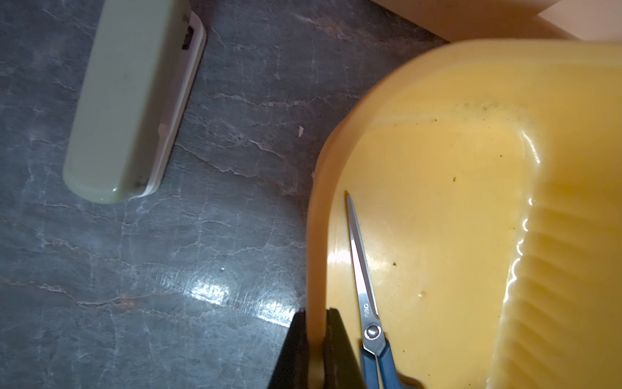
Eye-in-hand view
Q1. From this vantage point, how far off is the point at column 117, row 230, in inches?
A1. Depth: 6.0 in.

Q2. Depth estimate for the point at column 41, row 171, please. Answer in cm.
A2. Depth: 14.6 cm.

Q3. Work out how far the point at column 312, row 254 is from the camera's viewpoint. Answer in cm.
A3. That's 7.4 cm.

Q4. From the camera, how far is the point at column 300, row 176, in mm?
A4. The point at column 300, row 176 sits about 160 mm away.

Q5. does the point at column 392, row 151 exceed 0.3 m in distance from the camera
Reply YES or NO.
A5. NO.

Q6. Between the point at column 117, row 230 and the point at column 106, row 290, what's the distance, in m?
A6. Roughly 0.037 m in a straight line.

